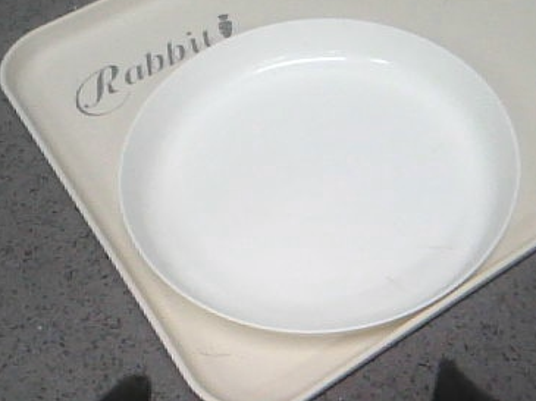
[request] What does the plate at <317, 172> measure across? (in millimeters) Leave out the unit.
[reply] 183
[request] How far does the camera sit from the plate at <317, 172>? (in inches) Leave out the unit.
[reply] 13.8
